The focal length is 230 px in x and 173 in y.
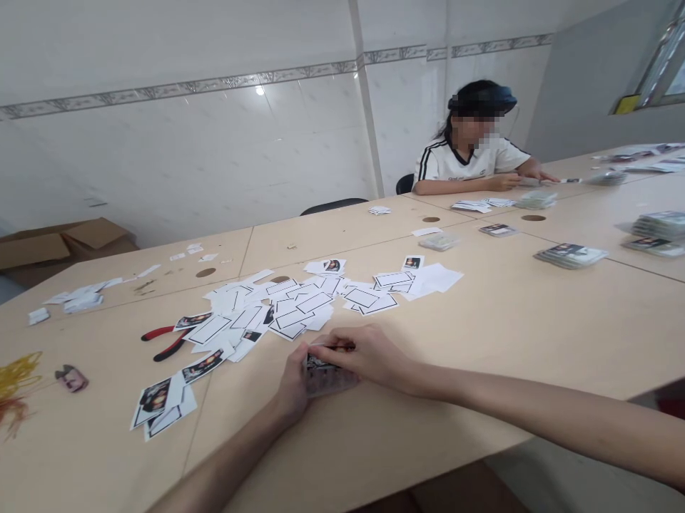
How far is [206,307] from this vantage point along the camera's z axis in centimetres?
48.0

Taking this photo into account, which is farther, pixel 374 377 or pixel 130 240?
pixel 130 240

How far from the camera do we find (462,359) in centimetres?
27.1

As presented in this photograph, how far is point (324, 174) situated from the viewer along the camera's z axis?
6.516 ft

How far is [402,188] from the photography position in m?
1.404

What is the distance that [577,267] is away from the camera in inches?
15.36

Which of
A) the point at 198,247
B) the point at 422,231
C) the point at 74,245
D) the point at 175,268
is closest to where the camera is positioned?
the point at 422,231

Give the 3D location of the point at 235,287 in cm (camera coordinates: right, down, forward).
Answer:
(-24.8, 9.7, 53.4)

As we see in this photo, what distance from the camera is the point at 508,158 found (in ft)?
3.389

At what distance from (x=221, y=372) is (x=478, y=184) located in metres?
1.087

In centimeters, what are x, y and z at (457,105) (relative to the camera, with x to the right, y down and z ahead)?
(45.7, -79.4, 87.4)

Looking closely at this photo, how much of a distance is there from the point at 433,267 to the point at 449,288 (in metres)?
0.082

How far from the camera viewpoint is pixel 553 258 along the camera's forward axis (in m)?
0.414

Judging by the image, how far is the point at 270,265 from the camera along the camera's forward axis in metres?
0.626

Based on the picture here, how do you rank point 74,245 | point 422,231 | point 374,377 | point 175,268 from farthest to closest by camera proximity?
1. point 74,245
2. point 175,268
3. point 422,231
4. point 374,377

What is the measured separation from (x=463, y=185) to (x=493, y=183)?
10.4 centimetres

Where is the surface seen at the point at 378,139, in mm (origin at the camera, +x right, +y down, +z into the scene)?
(287, -1221, 1752)

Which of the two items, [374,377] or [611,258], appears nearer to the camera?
[374,377]

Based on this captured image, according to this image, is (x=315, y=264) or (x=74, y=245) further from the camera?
(x=74, y=245)

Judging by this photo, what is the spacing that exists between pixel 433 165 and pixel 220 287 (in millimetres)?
1060

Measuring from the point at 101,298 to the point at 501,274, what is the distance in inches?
38.67

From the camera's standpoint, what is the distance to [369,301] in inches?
15.89

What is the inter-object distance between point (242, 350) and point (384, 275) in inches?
11.88
